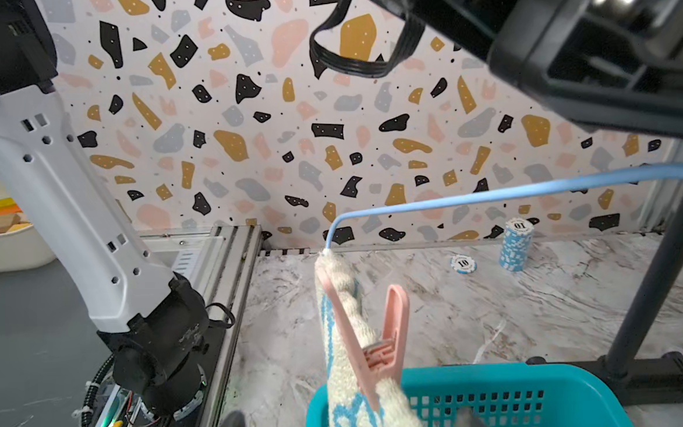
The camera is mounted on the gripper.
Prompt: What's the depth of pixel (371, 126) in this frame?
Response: ~63.4 cm

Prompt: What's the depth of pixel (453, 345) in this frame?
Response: ~50.4 cm

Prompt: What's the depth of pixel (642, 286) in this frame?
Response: ~36.5 cm

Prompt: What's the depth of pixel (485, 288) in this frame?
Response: ~58.0 cm

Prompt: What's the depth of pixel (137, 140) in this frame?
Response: ~64.4 cm

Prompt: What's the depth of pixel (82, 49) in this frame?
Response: ~57.3 cm

